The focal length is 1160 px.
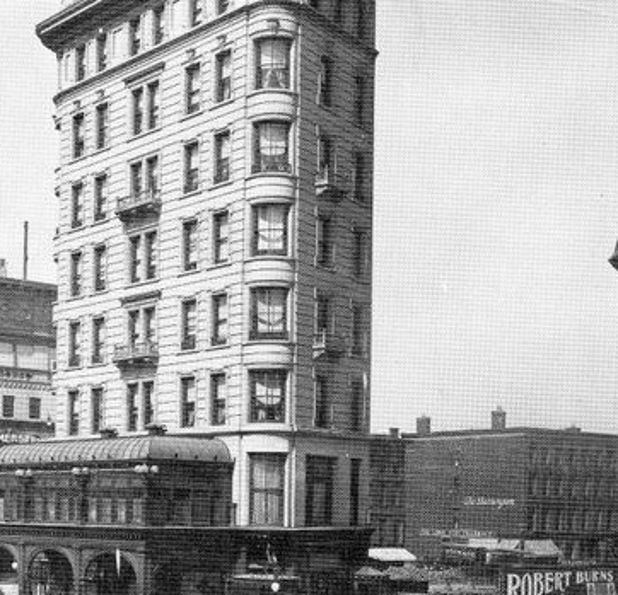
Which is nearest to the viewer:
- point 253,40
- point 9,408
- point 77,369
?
point 253,40

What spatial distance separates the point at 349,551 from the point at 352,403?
5565 mm

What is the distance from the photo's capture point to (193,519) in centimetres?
4072

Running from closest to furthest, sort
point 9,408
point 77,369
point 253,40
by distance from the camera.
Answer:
1. point 253,40
2. point 77,369
3. point 9,408

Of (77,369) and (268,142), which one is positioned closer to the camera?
(268,142)

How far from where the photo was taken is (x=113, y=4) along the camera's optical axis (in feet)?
160

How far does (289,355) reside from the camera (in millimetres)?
42017

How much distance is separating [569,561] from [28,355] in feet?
136

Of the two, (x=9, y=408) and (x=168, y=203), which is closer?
(x=168, y=203)

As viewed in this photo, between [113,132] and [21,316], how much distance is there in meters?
28.3

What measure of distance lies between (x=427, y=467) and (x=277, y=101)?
35.3m

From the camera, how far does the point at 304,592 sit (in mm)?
41263

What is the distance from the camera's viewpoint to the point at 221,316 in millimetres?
43567

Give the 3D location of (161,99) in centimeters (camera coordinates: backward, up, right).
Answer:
(-4647, 796, -593)

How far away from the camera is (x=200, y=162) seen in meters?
44.5

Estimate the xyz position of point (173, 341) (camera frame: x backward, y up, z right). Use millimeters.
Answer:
(-45413, -1738, -5322)

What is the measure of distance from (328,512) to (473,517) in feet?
70.0

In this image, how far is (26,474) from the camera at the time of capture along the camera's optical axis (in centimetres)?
4441

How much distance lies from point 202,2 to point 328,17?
16.8 feet

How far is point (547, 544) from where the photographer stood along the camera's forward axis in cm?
5108

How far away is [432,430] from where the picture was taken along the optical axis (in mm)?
73300

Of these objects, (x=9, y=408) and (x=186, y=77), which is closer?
(x=186, y=77)

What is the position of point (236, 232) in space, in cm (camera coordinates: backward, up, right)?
(-4275, 239, -268)
